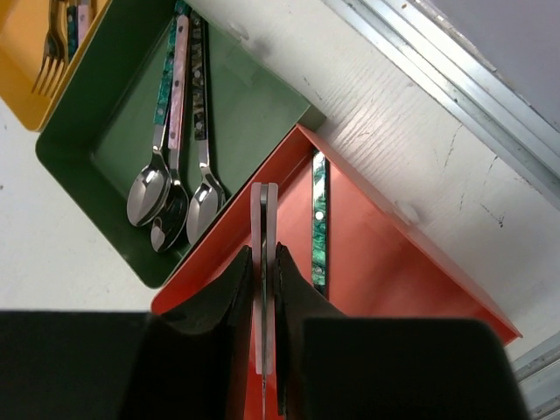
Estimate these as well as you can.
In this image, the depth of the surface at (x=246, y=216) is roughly 29 cm.
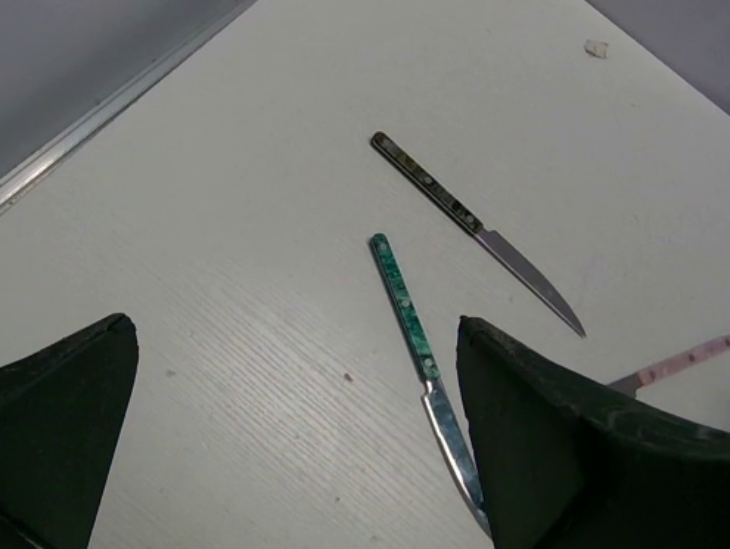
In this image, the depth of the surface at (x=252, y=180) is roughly 43 cm.
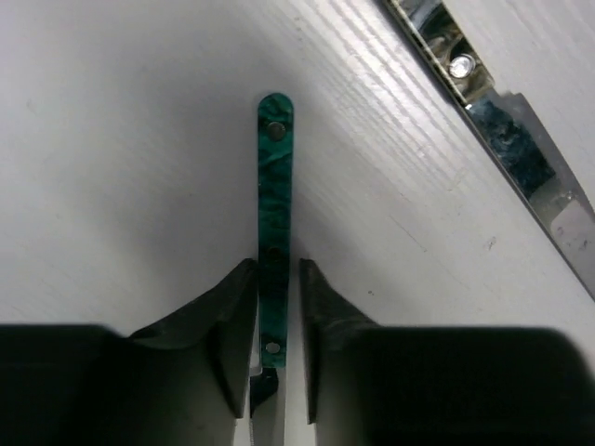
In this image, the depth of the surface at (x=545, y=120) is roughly 13 cm.
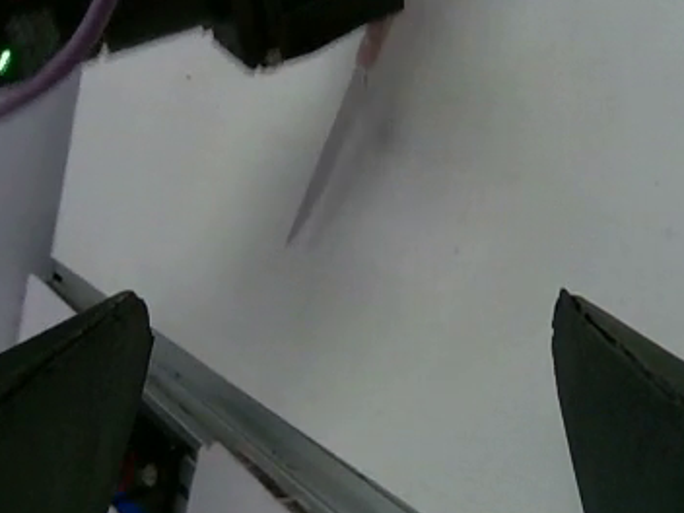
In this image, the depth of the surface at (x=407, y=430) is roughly 40 cm.
